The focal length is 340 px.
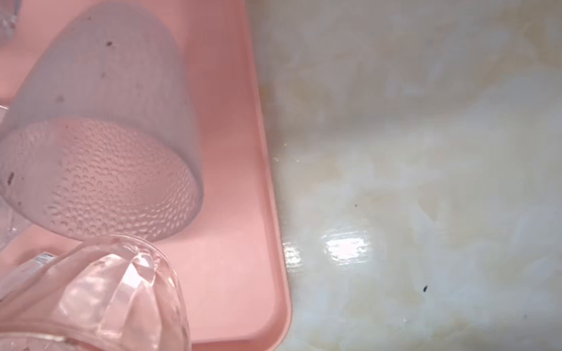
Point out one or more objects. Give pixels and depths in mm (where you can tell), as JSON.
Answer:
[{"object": "dimpled tumbler", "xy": [101, 155]}, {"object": "pink tray", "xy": [249, 214], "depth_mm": 191}]

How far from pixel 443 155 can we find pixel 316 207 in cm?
6.4

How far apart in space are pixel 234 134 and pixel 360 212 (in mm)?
78

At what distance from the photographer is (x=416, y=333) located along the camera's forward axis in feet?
0.707

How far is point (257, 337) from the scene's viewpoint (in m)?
0.204

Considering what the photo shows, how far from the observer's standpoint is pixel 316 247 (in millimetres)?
201

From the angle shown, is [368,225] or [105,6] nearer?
[105,6]

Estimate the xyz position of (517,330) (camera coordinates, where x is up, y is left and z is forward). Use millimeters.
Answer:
(-80, -123, 218)

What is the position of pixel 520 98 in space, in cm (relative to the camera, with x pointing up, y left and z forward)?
(3.2, -10.5, 19.5)

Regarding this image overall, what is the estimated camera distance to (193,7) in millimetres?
170

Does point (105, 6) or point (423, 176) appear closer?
point (105, 6)

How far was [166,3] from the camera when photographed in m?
0.168

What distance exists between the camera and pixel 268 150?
0.189 metres

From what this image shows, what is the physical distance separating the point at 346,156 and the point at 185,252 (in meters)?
0.101

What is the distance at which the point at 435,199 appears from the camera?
201 millimetres

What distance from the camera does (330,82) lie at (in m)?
0.186

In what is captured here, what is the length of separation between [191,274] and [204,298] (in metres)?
0.017
